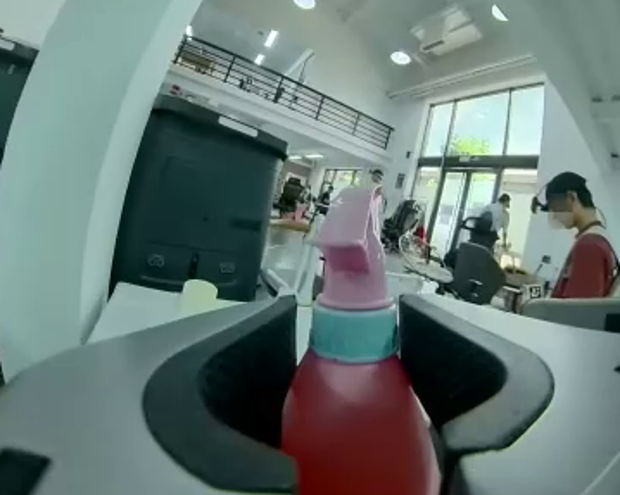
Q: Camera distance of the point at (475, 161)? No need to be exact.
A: The camera is separated from the point at (475, 161) by 5.0 metres.
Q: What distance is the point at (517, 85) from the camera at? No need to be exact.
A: In this image, the depth of the point at (517, 85) is roughly 3.9 metres.
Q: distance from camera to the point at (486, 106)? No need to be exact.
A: The point at (486, 106) appears at a camera distance of 4.7 metres.
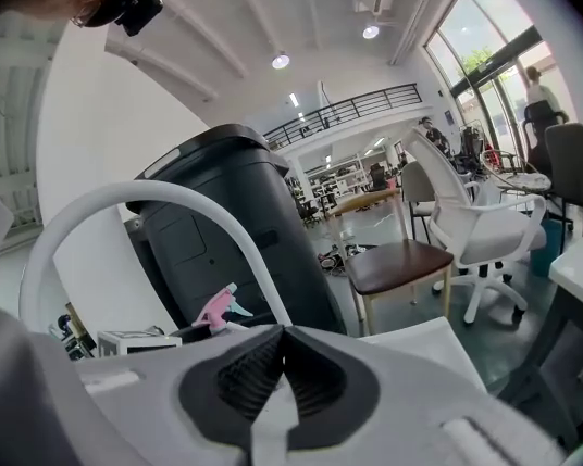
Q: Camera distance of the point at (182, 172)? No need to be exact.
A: The camera is separated from the point at (182, 172) by 0.4 metres.
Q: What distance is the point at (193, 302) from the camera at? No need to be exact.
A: In this image, the depth of the point at (193, 302) is roughly 0.5 metres.
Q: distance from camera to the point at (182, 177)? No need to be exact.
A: The point at (182, 177) appears at a camera distance of 0.4 metres.
